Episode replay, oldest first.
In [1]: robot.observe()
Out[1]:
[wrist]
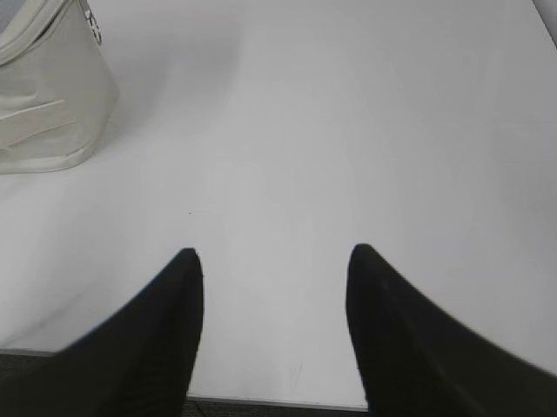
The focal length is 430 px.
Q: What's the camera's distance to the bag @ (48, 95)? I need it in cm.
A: 34.5
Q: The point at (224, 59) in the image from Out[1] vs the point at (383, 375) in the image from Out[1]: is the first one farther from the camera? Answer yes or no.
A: yes
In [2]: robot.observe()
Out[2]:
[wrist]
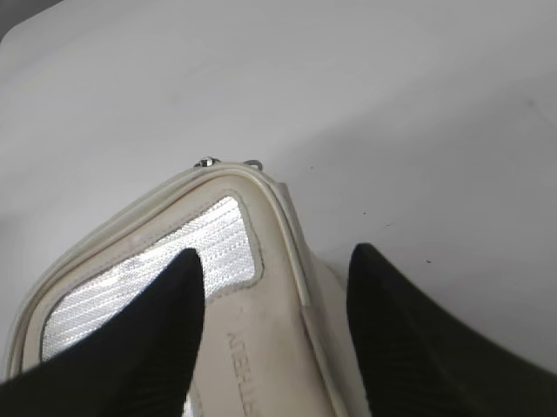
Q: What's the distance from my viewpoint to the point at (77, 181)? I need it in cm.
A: 37.7
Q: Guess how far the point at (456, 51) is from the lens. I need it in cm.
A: 29.0
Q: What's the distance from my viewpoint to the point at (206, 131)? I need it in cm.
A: 34.6
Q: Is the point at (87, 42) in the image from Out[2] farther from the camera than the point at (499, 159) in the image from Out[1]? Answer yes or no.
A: yes
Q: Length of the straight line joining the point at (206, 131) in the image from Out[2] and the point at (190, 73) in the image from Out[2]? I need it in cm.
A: 7.8
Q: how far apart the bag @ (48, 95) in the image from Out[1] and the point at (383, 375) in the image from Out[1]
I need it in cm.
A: 34.8
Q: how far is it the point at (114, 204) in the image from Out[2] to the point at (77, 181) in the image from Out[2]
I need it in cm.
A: 5.7
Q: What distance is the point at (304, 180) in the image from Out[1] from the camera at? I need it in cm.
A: 39.4
